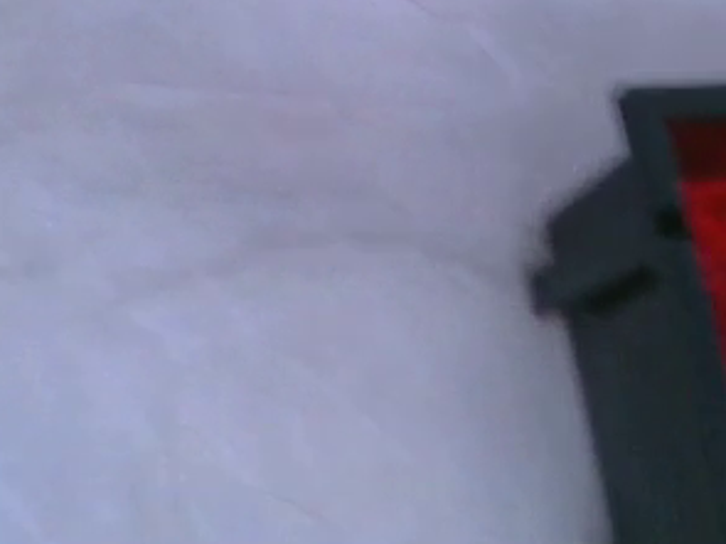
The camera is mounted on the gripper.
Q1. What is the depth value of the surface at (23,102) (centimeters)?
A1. The camera is 27.6 cm from the surface at (23,102).

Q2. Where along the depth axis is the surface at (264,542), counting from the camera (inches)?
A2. 10.3 in from the camera.

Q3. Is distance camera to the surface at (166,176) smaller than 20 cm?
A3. No

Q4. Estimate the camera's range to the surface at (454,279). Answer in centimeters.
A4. Maybe 28.9 cm.

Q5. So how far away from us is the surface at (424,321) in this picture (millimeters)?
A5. The camera is 285 mm from the surface at (424,321).

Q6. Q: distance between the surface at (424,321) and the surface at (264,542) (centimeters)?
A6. Just about 7.5 cm.

